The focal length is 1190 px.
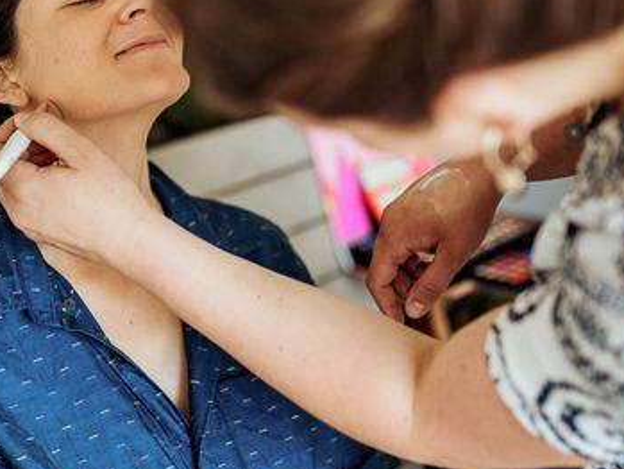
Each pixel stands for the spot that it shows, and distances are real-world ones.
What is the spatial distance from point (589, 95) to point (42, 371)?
788 mm

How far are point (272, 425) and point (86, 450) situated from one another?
0.87 ft

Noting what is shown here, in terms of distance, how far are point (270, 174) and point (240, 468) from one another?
111 cm

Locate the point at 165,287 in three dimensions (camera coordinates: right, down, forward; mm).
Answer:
(-132, 47, 1067)

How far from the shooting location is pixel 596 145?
93 centimetres

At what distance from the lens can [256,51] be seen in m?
0.76

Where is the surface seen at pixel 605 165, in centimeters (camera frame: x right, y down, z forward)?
(22, -5, 90)

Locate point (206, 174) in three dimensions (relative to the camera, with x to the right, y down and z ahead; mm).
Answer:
(-211, -120, 2368)

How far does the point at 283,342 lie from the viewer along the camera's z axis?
104cm

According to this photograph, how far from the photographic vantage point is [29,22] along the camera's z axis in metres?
1.52

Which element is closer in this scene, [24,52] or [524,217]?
[24,52]

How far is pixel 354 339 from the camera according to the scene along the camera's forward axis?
1043mm

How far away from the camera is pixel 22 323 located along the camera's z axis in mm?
1390

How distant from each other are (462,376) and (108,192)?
0.40 metres

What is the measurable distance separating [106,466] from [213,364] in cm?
22

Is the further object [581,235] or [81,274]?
[81,274]

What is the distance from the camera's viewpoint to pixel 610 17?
2.41 feet

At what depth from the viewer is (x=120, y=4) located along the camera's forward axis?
150 cm

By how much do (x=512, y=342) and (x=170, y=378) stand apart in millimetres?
708

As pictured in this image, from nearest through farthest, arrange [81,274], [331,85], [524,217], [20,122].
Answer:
[331,85] < [20,122] < [81,274] < [524,217]

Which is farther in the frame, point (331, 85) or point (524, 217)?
point (524, 217)

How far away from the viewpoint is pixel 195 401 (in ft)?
4.80

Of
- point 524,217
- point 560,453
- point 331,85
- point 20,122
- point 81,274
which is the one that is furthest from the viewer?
point 524,217
